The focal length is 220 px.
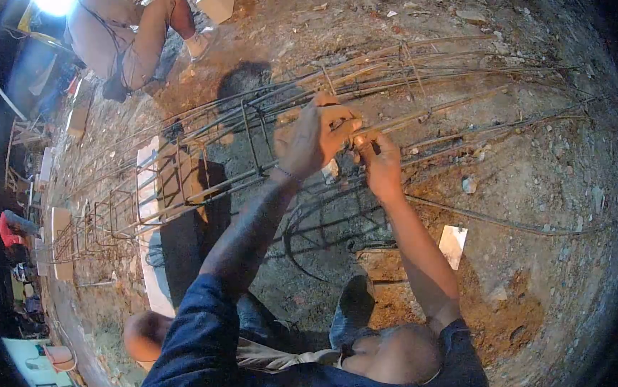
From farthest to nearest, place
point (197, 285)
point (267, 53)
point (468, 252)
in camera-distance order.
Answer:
point (267, 53), point (468, 252), point (197, 285)

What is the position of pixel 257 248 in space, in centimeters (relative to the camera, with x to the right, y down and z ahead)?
(-7.1, 7.6, 29.0)

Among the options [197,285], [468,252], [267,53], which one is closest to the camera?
[197,285]

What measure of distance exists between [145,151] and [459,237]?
945 millimetres

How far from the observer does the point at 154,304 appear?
443 millimetres

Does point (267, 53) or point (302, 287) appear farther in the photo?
point (267, 53)

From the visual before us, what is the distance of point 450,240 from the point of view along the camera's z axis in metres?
0.509

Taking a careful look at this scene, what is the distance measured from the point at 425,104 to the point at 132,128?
4.621ft

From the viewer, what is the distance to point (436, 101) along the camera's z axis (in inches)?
23.18

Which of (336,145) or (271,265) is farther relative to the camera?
(271,265)

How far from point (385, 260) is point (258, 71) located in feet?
2.537

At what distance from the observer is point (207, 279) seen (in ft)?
0.838

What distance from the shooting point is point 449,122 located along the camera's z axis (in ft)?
1.805

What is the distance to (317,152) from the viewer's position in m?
0.276

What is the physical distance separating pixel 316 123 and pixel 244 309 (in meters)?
0.546

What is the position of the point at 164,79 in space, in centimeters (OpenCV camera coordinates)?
(-78.9, -61.0, 88.9)

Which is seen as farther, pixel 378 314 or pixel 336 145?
pixel 378 314

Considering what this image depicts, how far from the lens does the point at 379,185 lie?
33.1 centimetres

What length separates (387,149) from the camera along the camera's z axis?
323mm

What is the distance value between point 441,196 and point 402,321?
14.65 inches

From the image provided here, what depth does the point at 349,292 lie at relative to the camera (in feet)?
1.667

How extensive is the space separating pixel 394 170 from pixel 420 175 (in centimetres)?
28.3

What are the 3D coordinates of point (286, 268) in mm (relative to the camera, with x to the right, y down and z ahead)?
(-60, 207, 579)
